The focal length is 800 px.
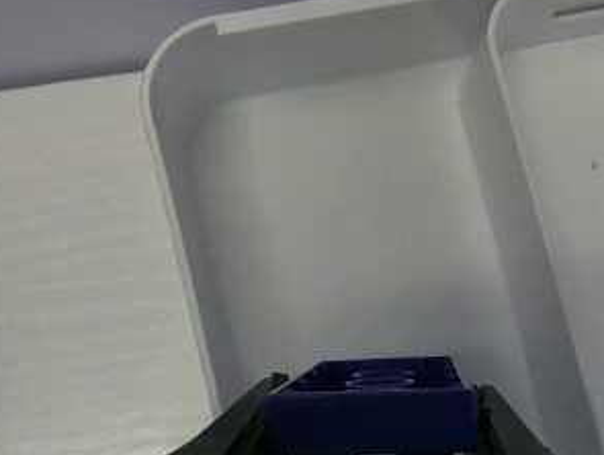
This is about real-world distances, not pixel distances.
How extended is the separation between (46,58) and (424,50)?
0.099 metres

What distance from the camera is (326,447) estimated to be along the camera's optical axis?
11.5 cm

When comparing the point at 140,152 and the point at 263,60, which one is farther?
the point at 140,152

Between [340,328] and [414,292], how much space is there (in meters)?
0.022

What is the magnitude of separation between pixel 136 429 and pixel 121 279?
0.039 meters

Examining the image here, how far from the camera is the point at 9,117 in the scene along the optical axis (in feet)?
0.743

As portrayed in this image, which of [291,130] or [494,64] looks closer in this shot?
[494,64]

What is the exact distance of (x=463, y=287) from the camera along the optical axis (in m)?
0.208

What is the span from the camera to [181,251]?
0.172m

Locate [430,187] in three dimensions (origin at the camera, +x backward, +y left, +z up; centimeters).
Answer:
(-21.5, -3.5, 1.1)

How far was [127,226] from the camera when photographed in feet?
0.716

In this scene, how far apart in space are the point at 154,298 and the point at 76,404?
3.3cm

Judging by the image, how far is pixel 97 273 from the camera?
0.215 meters

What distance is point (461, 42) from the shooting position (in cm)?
21.1

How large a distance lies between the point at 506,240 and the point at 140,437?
107 mm

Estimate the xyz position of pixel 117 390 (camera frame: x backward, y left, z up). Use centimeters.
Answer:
(-20.8, 4.6, -4.2)

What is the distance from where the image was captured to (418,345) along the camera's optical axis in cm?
20.5

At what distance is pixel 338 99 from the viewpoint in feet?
0.725

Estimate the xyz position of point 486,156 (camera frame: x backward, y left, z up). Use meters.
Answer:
(-0.211, -0.049, 0.019)

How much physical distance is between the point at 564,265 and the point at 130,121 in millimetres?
123
